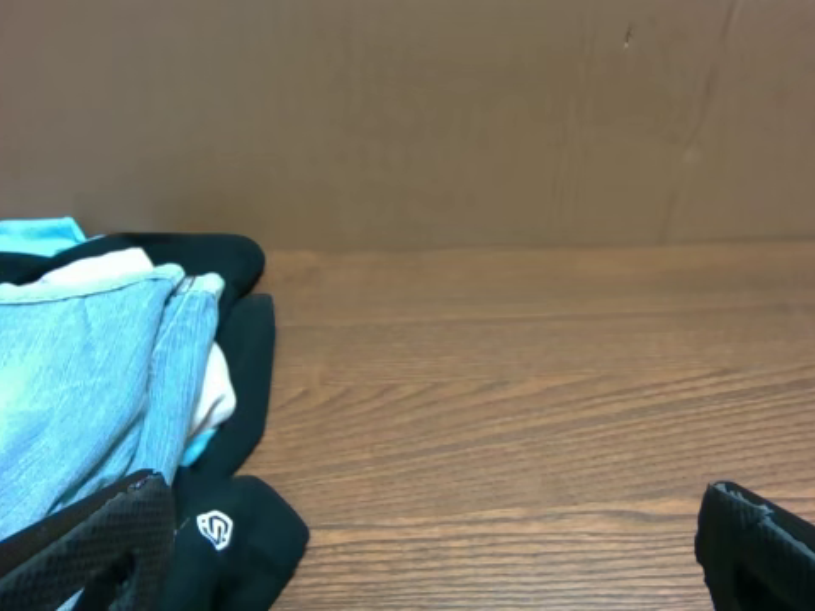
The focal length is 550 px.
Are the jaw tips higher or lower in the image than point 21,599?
higher

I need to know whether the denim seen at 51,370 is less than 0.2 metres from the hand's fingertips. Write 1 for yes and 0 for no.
0

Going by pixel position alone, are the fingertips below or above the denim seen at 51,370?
below

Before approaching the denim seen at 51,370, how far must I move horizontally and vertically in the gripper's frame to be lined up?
0.254 metres left, 0.123 metres down

